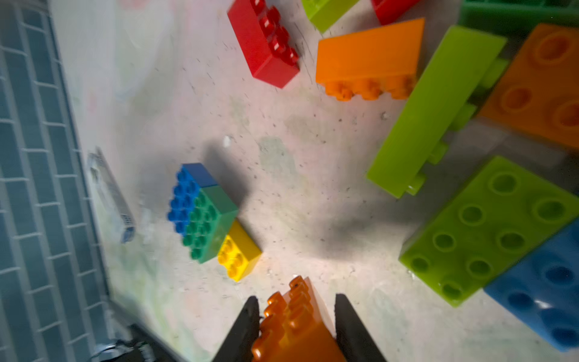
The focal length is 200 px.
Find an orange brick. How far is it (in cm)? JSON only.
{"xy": [366, 62], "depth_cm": 9.8}
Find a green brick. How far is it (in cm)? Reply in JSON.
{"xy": [509, 209], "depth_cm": 8.3}
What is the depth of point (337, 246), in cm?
15.4
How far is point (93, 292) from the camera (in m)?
0.576
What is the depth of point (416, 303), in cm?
12.8
